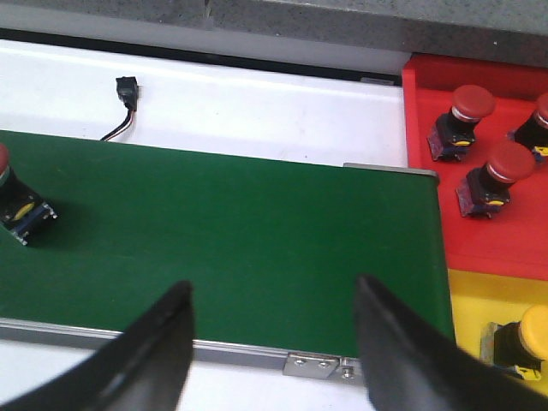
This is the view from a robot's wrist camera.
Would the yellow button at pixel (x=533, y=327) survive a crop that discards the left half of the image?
yes
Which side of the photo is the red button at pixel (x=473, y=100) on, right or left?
right
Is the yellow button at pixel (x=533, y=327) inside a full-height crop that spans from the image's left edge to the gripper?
no
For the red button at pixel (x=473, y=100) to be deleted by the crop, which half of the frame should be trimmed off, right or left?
right
